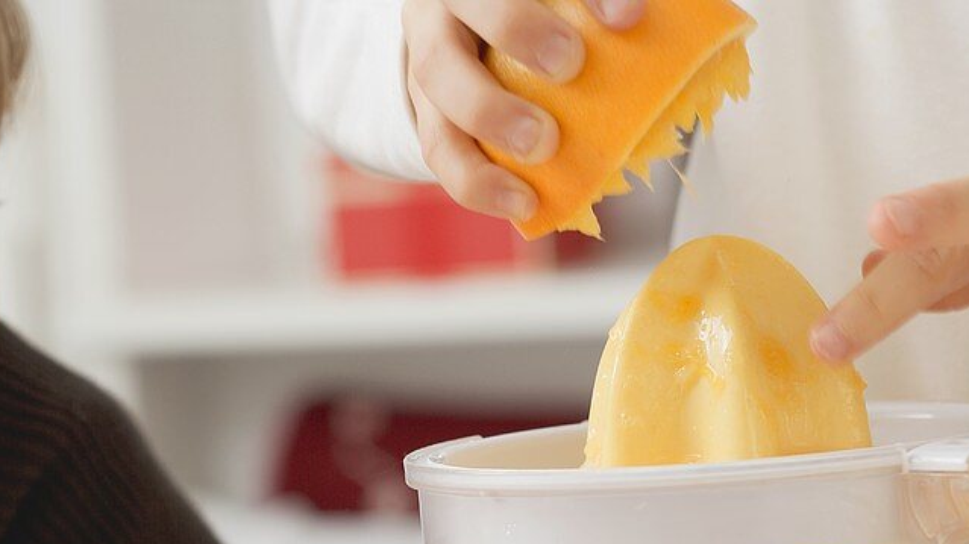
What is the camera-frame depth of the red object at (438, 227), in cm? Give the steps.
Edges: (324, 170), (600, 250)
Real size across the line of sight ≈ 21.2 cm
Apparent size = sqrt((600 - 324)^2 + (250 - 170)^2) = 287 px
Focal length ≈ 4210 px
Depth = focal length * real size / apparent size = 4210 * 21.2 / 287 = 311.0 cm
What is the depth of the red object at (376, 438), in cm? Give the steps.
Edges: (305, 399), (579, 421)
Real size across the line of sight ≈ 21.9 cm
Apparent size = sqrt((579 - 305)^2 + (421 - 399)^2) = 275 px
Depth = focal length * real size / apparent size = 4210 * 21.9 / 275 = 335.3 cm
